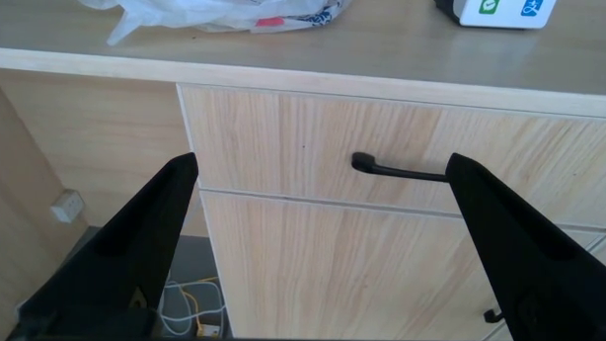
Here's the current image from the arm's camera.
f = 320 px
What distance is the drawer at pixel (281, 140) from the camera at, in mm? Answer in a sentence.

The drawer at pixel (281, 140) is at a depth of 314 mm.

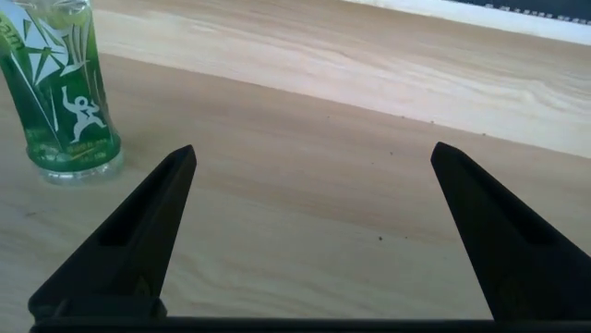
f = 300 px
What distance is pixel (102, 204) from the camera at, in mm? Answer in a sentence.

Pixel (102, 204) is at a depth of 255 mm.

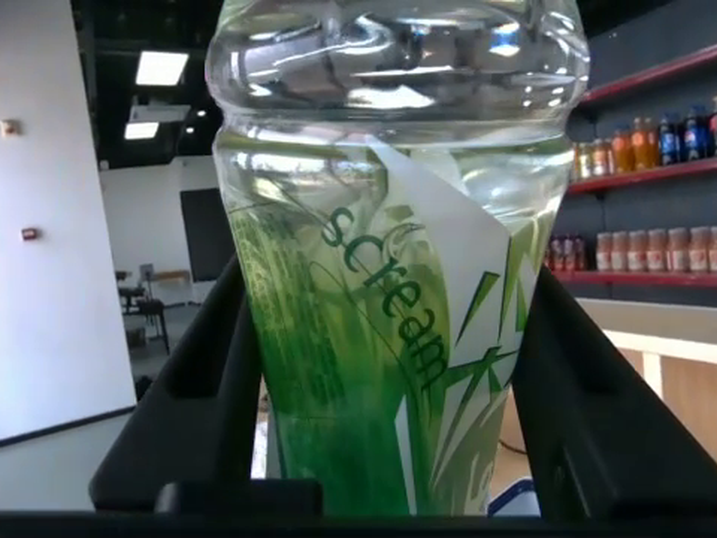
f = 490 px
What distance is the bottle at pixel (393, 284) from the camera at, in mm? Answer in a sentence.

The bottle at pixel (393, 284) is at a depth of 78 mm.

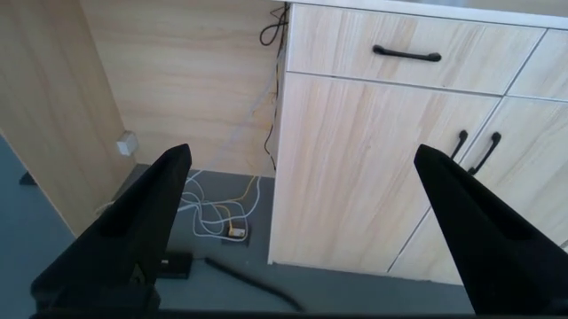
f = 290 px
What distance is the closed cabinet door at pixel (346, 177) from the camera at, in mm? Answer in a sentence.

The closed cabinet door at pixel (346, 177) is at a depth of 798 mm.

